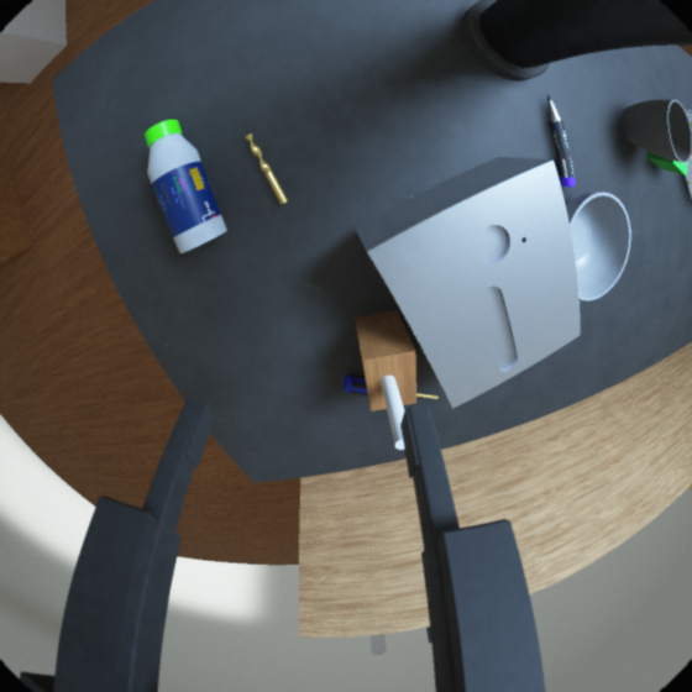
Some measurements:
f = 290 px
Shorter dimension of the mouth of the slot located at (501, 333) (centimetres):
2
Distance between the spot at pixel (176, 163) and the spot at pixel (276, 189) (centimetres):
9
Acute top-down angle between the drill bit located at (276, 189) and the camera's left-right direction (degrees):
66
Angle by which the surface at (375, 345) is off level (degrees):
90
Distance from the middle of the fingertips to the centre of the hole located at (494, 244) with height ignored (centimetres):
13
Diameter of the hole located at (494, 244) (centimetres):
3
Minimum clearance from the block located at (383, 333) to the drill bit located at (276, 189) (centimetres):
13
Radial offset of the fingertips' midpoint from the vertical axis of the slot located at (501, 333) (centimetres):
16
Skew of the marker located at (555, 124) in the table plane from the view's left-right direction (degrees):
67
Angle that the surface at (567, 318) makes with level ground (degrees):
0
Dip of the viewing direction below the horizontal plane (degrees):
56
